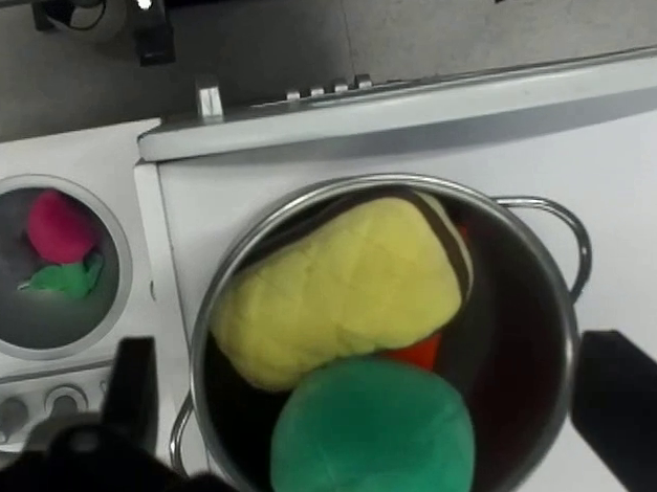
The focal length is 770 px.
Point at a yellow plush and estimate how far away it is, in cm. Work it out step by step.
Pixel: (359, 289)
Edges: (213, 334), (463, 240)
Size in pixels = √((463 − 213)² + (334 − 240)²) = 267 px
Actual size ≈ 8.4 cm
Distance = focal length × actual size ÷ size in pixels = 770 × 8.4 ÷ 267 = 24.2 cm
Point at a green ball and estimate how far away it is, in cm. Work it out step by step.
Pixel: (373, 432)
Edges: (270, 455), (472, 436)
Size in pixels = √((472 − 270)² + (455 − 436)²) = 203 px
Actual size ≈ 6.0 cm
Distance = focal length × actual size ÷ size in pixels = 770 × 6.0 ÷ 203 = 22.8 cm
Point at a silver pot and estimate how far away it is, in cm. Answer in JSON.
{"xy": [508, 341], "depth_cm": 26.6}
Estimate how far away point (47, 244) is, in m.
0.67
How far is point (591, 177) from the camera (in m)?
0.29
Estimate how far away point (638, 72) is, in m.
0.23
